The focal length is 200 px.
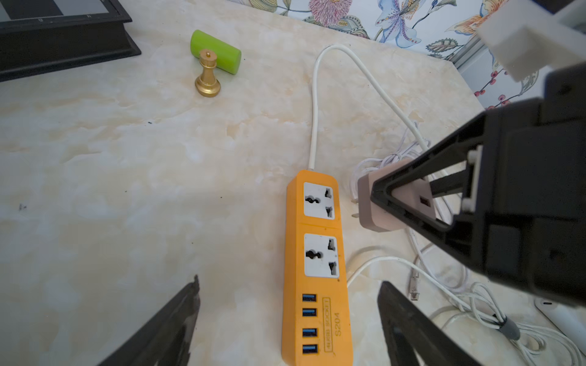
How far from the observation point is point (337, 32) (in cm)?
43.5

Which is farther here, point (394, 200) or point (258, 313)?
point (258, 313)

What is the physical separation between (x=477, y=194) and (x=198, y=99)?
10.45 inches

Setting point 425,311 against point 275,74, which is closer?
point 425,311

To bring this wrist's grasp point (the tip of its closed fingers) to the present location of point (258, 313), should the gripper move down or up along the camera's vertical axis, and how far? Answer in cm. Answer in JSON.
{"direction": "down", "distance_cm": 5.8}

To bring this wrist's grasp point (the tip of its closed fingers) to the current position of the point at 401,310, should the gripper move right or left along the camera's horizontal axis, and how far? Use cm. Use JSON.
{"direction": "right", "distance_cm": 4.2}

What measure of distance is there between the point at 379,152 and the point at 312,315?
0.241 metres

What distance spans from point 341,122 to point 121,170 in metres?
0.276

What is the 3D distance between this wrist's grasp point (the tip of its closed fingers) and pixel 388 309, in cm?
4.3

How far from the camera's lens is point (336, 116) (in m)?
0.318

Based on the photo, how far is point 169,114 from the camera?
8.90 inches

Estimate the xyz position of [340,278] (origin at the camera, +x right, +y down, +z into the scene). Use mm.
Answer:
(43, 81, 176)

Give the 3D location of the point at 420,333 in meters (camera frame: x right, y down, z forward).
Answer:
(0.043, 0.048, 0.067)

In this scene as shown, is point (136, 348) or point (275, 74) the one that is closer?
point (136, 348)

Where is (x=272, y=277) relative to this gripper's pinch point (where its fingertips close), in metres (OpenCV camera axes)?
(-0.016, 0.036, 0.096)

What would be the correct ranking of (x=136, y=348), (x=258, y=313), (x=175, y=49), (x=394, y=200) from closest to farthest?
1. (x=136, y=348)
2. (x=394, y=200)
3. (x=258, y=313)
4. (x=175, y=49)

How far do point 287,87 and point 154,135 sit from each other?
18.8 centimetres

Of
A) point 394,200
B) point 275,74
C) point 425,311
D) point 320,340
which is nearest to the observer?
point 394,200

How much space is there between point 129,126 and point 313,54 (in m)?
0.308

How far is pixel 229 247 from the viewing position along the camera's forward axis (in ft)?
0.624

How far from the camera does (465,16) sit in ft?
1.713

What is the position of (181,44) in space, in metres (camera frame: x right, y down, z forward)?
(-0.146, -0.169, 0.276)

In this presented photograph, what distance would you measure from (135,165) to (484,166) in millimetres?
246

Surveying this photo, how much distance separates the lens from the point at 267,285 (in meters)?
0.187

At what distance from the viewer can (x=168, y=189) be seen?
0.194 m

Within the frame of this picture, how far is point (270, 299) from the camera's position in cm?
18.3

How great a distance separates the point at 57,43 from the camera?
0.197 m
